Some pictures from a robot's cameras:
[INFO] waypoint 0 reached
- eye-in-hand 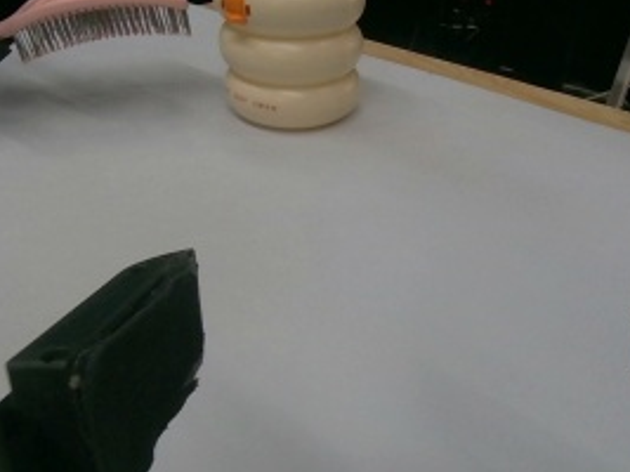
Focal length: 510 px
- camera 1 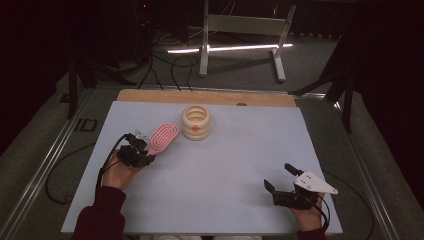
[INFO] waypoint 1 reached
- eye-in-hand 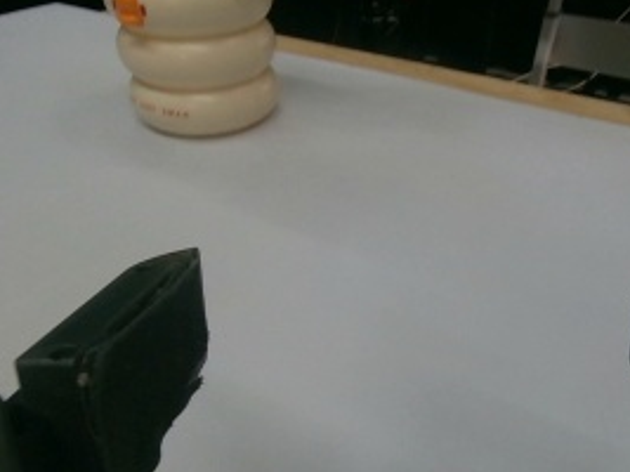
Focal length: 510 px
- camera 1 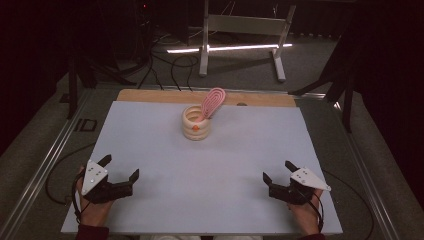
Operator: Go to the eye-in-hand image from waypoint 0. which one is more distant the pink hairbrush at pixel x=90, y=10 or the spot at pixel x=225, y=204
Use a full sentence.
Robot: Of the pink hairbrush at pixel x=90, y=10 and the spot at pixel x=225, y=204, the more remote from the camera is the pink hairbrush at pixel x=90, y=10.
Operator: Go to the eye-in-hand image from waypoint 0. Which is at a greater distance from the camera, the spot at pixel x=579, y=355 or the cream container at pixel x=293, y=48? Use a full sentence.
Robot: From the camera's viewpoint, the farther of the spot at pixel x=579, y=355 and the cream container at pixel x=293, y=48 is the cream container at pixel x=293, y=48.
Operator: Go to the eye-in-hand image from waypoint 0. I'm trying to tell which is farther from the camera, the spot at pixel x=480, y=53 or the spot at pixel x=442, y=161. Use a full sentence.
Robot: Looking at the spot at pixel x=480, y=53 and the spot at pixel x=442, y=161, the one further back is the spot at pixel x=480, y=53.
